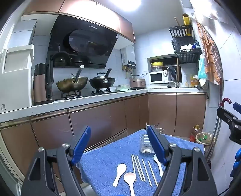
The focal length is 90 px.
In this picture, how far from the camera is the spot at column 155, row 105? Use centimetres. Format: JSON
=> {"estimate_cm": 131.4}
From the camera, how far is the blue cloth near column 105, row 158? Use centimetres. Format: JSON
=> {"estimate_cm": 45.3}
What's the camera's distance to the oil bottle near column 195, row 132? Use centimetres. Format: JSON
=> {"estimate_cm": 82.0}
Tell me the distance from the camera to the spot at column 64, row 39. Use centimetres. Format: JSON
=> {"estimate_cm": 64.1}
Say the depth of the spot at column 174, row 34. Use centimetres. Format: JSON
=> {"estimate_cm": 95.8}
